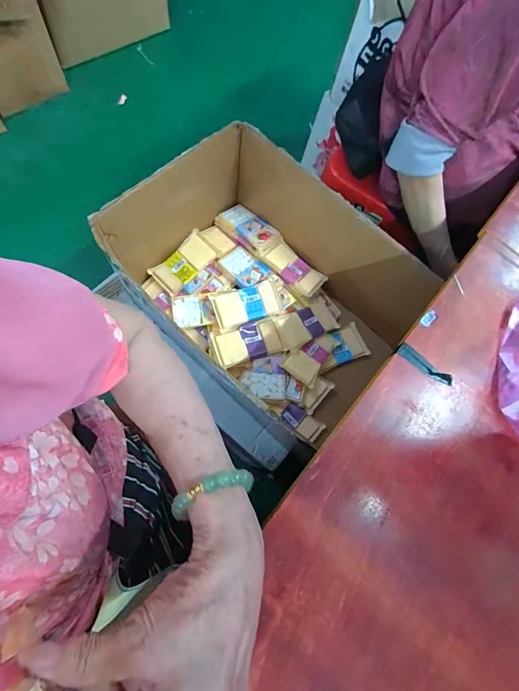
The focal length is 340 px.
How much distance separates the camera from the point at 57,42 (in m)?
1.221

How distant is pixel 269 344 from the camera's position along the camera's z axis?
673 mm

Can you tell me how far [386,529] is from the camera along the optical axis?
11.98 inches

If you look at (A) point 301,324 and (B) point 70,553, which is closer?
(B) point 70,553

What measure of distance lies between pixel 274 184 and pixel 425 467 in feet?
1.895

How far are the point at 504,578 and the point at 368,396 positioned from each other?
0.201m

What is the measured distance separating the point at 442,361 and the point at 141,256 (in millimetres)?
552

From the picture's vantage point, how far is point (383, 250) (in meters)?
0.578

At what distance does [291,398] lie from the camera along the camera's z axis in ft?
2.165

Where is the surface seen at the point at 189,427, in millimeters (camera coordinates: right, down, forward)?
(-49, 57, 234)

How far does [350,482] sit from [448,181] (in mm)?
526

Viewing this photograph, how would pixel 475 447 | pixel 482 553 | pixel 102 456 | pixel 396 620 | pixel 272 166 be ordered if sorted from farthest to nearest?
pixel 272 166
pixel 102 456
pixel 475 447
pixel 482 553
pixel 396 620

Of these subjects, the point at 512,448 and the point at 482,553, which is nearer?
the point at 482,553

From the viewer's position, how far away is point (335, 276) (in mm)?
741

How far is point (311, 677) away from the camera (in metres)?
0.261

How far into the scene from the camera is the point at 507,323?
1.285ft

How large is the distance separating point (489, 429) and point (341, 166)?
2.033 ft

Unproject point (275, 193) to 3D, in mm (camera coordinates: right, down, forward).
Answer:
(32, -314, 692)

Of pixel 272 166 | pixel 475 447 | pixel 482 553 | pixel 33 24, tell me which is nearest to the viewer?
pixel 482 553

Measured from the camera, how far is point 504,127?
1.720ft

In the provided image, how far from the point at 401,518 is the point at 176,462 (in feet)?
0.727

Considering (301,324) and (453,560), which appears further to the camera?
(301,324)

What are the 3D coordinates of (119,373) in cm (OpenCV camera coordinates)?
(-10.6, 2.1, 25.4)
